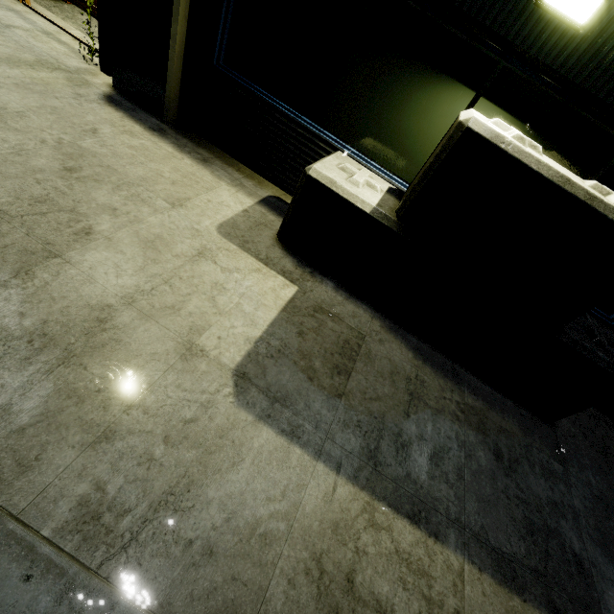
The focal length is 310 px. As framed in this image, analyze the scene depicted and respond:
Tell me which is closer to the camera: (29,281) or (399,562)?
(399,562)

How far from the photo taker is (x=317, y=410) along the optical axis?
2461 millimetres

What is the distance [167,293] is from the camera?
2588mm

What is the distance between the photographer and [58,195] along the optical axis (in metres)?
2.78

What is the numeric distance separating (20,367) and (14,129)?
2.79m

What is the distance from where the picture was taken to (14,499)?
1.48 metres

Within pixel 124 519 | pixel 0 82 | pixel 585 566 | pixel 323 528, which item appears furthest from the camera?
pixel 0 82

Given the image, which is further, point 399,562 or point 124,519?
point 399,562

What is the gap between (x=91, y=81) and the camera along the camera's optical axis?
434 cm

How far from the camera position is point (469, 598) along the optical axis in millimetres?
2031

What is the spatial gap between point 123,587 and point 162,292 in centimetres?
187

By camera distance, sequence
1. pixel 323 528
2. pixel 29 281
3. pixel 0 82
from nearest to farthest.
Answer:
1. pixel 323 528
2. pixel 29 281
3. pixel 0 82

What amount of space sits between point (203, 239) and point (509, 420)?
12.6 feet

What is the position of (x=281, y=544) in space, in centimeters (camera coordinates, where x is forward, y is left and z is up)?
(180, 15, -139)

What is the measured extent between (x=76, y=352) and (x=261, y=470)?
1.43 meters

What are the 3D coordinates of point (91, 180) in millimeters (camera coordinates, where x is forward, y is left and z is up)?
(3070, 2154, 1262)

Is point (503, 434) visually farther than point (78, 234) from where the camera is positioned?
Yes

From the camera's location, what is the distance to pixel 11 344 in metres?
1.88

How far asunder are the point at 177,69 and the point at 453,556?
5978 millimetres

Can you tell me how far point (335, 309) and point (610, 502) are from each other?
11.4 feet

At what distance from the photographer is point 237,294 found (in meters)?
2.90

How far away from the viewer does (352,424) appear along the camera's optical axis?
251cm

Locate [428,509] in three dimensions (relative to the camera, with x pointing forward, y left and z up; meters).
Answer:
(2.31, -0.91, -1.53)
